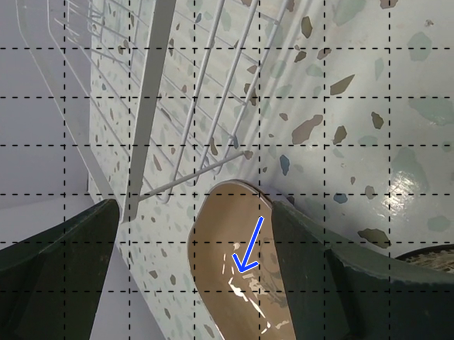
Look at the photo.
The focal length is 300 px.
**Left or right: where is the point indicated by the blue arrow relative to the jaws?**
Right.

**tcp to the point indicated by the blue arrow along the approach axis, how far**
2.6 cm.

